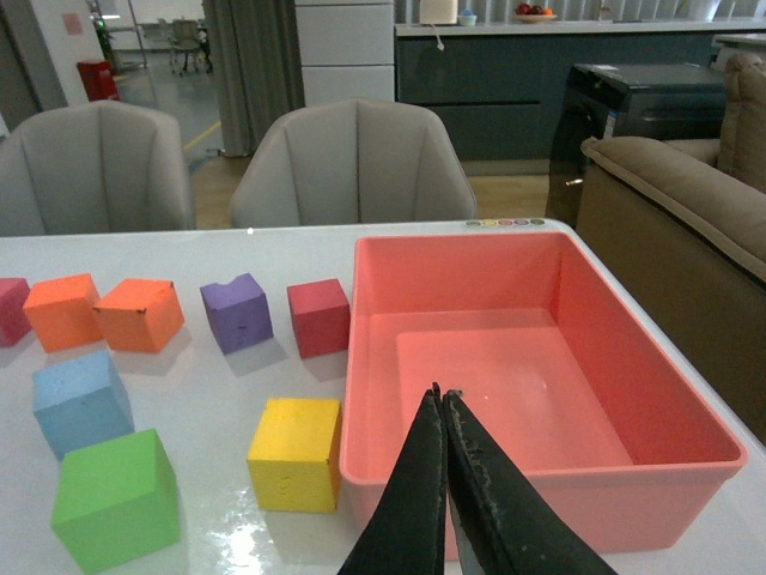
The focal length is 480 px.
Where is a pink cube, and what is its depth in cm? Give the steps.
Pixel: (320, 312)
Endpoints: (315, 281), (327, 352)
Apparent span = √((327 - 315)² + (352 - 281)²) = 72 px
Real span ≈ 8.1 cm
Depth = focal length × real span / apparent span = 480 × 8.1 / 72 = 54.0 cm
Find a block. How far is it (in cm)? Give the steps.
Pixel: (293, 454)
Endpoints: (293, 399), (293, 510)
Apparent span = 510 - 399 = 111 px
Real span ≈ 8.5 cm
Depth = focal length × real span / apparent span = 480 × 8.5 / 111 = 36.8 cm
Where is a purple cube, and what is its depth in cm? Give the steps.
Pixel: (235, 306)
Endpoints: (230, 284), (248, 345)
Apparent span = √((248 - 230)² + (345 - 284)²) = 64 px
Real span ≈ 7.2 cm
Depth = focal length × real span / apparent span = 480 × 7.2 / 64 = 54.0 cm
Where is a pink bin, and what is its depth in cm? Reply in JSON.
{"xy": [506, 318], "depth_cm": 58.5}
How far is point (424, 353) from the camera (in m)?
0.53
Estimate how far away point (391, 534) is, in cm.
6.3
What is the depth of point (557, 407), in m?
0.46
